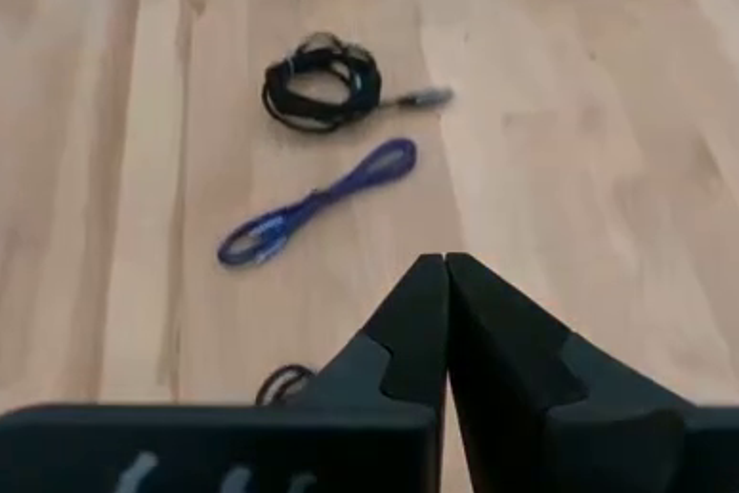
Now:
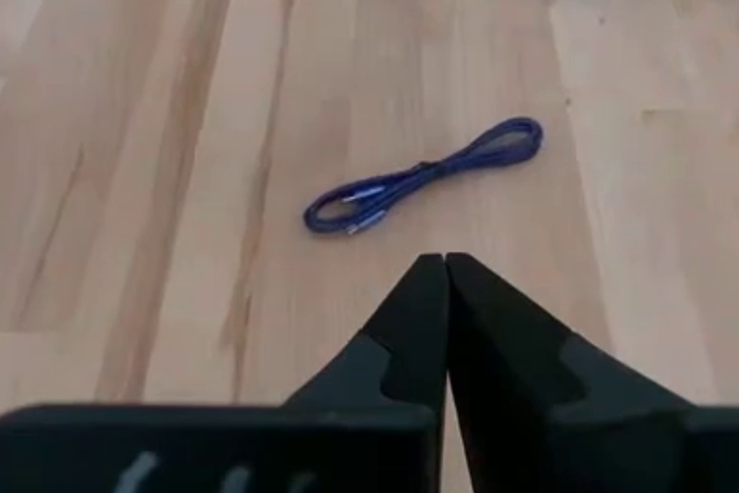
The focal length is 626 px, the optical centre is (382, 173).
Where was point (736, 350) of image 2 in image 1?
[584, 315]
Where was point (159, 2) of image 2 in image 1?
[68, 72]
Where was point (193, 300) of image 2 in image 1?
[130, 342]
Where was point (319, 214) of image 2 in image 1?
[231, 249]
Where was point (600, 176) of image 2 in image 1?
[468, 181]
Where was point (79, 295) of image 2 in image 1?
[30, 352]
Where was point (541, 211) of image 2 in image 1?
[419, 219]
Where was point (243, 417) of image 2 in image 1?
on the gripper
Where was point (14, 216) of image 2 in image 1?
out of view
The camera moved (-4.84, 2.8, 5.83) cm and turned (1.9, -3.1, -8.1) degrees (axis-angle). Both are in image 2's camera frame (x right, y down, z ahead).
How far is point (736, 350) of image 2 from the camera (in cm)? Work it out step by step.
In image 1: (584, 315)
Lens distortion: small
With the camera's turn undone = (584, 315) rotated by (-1.9, 3.1, 8.1) degrees = (600, 370)
Disparity in x = 600 - 736 = -136 px
Pixels from centre = 600 - 382 = 218 px
Depth = (focal length · move right - pixels from centre · move ahead) / disparity = (626 · (-4.84) - 218 · 5.83) / (-136) = (-3029.84 - 1270.94) / (-136) = -4300.78 / (-136) = 31.6 cm
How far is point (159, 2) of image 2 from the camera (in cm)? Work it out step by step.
In image 1: (68, 72)
Lens distortion: small
With the camera's turn undone = (68, 72) rotated by (-1.9, 3.1, 8.1) degrees = (126, 56)
Disparity in y = 56 - 2 = 54 px
Pixels from centre = 56 - 173 = -117 px
Depth = (focal length · move down - pixels from centre · move ahead) / disparity = (626 · 2.8 - (-117) · 5.83) / 54 = (1752.8 - (-682.11)) / 54 = 2434.91 / 54 = 45.1 cm
